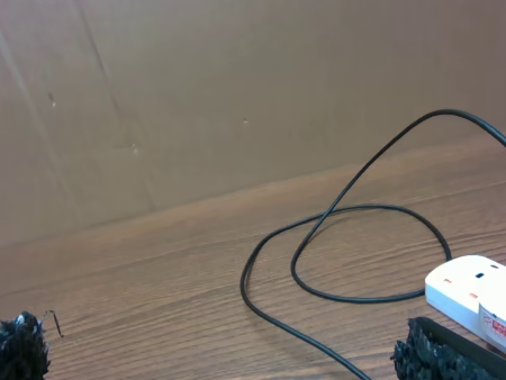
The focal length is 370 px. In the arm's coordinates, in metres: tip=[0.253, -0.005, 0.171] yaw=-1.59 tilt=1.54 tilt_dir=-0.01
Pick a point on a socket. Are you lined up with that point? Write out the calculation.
Socket: pixel (504, 298)
Spot straight below the gripper: below the picture
Error right in the picture ≈ 0.152 m
Error up in the picture ≈ 0.119 m
Picture right, in the arm's axes = (cos(yaw), sin(yaw)) = (cos(-1.59), sin(-1.59)) = (-0.019, -1.000)
Picture up, in the arm's axes = (-sin(yaw), cos(yaw)) = (1.000, -0.019)
Move = error right · picture right + error up · picture up = 0.152 · (-0.019, -1.000) + 0.119 · (1.000, -0.019) = (0.116, -0.154) m
Target = tip + move = (0.253, -0.005) + (0.116, -0.154) = (0.369, -0.159) m
Distance to move = √(0.116² + (-0.154)²) = 0.193 m
Lined up (within 0.02 m)? 0.193 ≥ 0.02, so no
